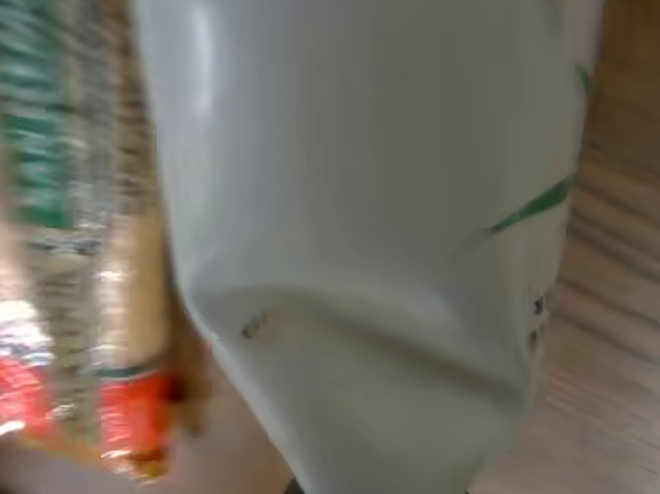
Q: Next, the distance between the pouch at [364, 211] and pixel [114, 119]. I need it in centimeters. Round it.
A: About 6 cm
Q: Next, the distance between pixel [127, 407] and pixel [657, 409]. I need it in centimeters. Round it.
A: About 16 cm
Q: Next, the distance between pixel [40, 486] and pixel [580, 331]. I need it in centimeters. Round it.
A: About 32 cm
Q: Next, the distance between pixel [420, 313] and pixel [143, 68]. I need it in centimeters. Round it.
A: About 8 cm
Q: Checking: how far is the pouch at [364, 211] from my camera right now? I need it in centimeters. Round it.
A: About 11 cm
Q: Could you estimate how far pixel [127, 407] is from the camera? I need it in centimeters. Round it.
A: About 19 cm
